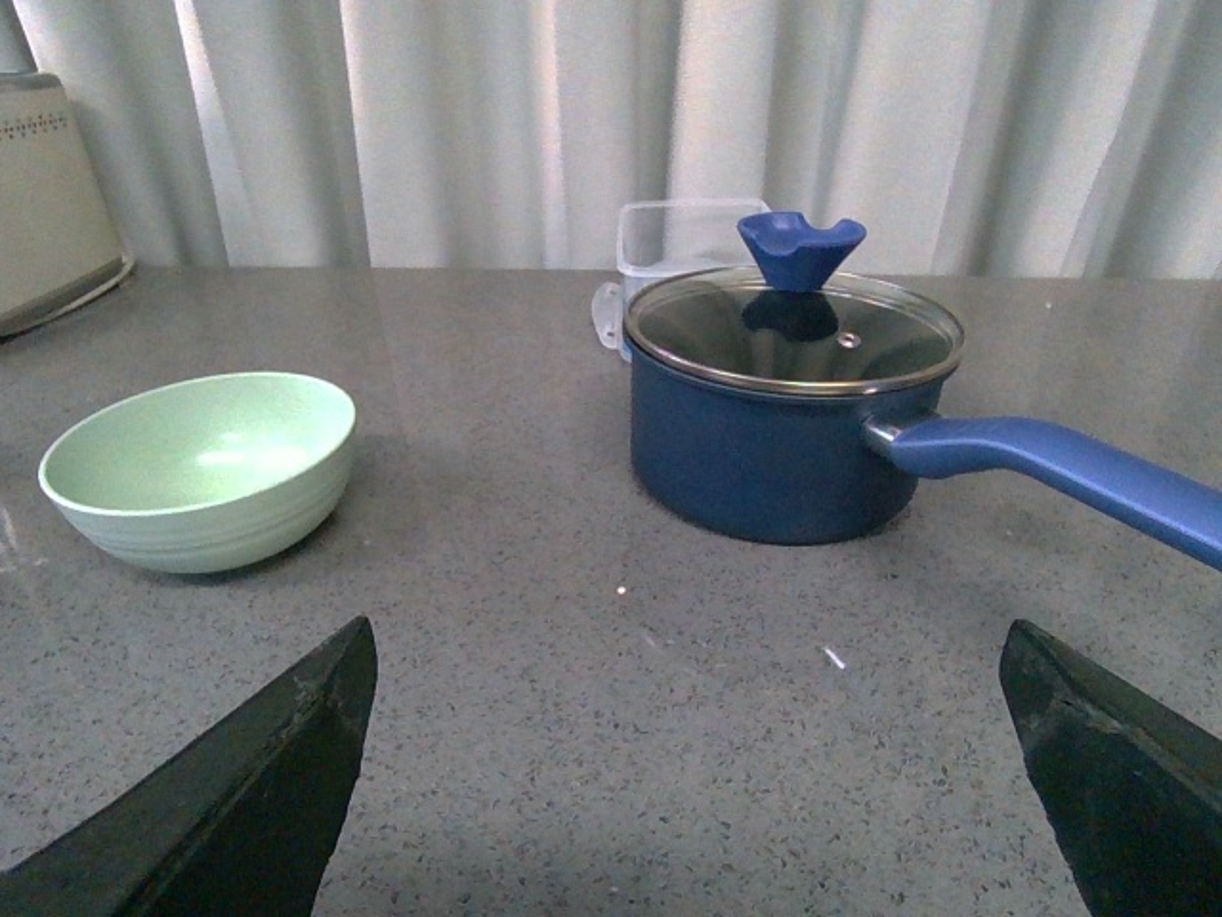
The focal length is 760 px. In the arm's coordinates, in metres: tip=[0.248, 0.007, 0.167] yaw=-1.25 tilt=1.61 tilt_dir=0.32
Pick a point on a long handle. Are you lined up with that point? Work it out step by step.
Long handle: pixel (1177, 511)
Where the gripper would land if lowered vertically: below the picture
Gap right in the picture: about 0.167 m
Gap up in the picture: about 0.126 m
Picture right, in the arm's axes = (cos(yaw), sin(yaw)) = (cos(-1.25), sin(-1.25)) = (0.315, -0.949)
Picture up, in the arm's axes = (-sin(yaw), cos(yaw)) = (0.949, 0.315)
Move = gap right * picture right + gap up * picture up = 0.167 * (0.315, -0.949) + 0.126 * (0.949, 0.315) = (0.172, -0.119) m
New position = tip + move = (0.248, 0.007) + (0.172, -0.119) = (0.420, -0.112) m
Length of the move = sqrt(0.172^2 + (-0.119)^2) = 0.209 m
Lined up (within 0.02 m)? 0.209 >= 0.02, so no
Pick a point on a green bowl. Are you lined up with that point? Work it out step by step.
Green bowl: pixel (197, 476)
Where the gripper would land if lowered vertically: below the picture
Gap right in the picture: about -0.234 m
Gap up in the picture: about 0.276 m
Picture right, in the arm's axes = (cos(yaw), sin(yaw)) = (cos(-1.25), sin(-1.25)) = (0.315, -0.949)
Picture up, in the arm's axes = (-sin(yaw), cos(yaw)) = (0.949, 0.315)
Move = gap right * picture right + gap up * picture up = -0.234 * (0.315, -0.949) + 0.276 * (0.949, 0.315) = (0.188, 0.309) m
New position = tip + move = (0.248, 0.007) + (0.188, 0.309) = (0.436, 0.316) m
Length of the move = sqrt(0.188^2 + 0.309^2) = 0.362 m
Lined up (within 0.02 m)? 0.362 >= 0.02, so no
